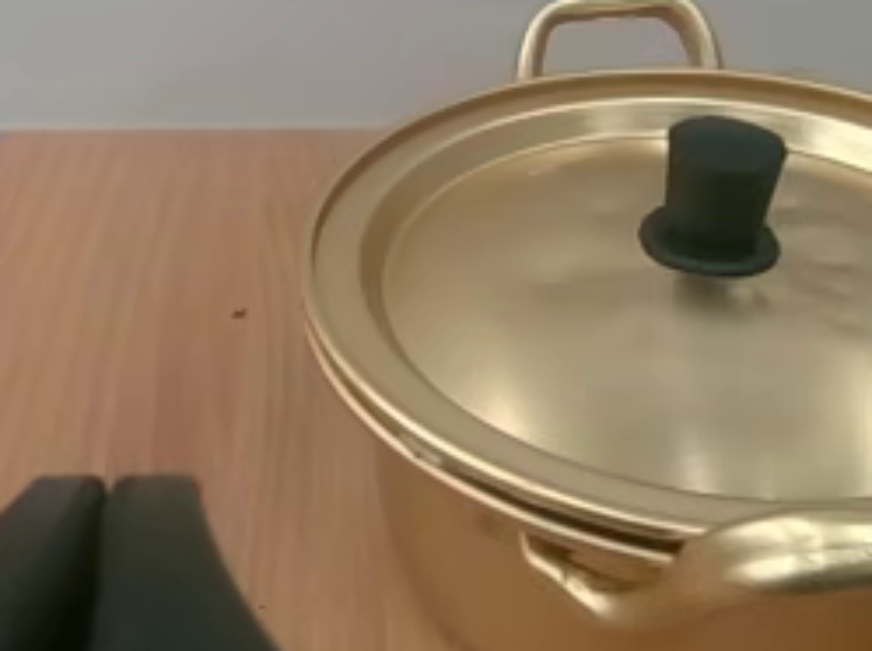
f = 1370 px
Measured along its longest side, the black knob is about 3.1 centimeters.
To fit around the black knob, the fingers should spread 2.0 centimeters.
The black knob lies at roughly 26.2 centimeters from the camera.
